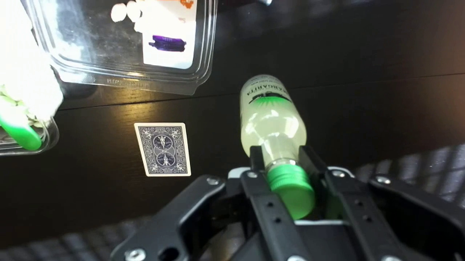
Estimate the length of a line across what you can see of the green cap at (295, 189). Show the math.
Real span ≈ 2.9 cm
Edges: (277, 166), (311, 210)
Span in pixels = √((311 - 277)² + (210 - 166)²) = 56 px
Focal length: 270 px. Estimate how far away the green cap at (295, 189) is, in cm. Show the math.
Distance from the camera = focal length × real span / span in pixels = 270 × 2.9 / 56 = 14.0 cm
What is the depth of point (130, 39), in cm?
27.3
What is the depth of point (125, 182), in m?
0.39
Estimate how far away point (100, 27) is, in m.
0.27
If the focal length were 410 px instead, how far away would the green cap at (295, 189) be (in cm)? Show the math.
Distance from the camera = focal length × real span / span in pixels = 410 × 2.9 / 56 = 21.2 cm
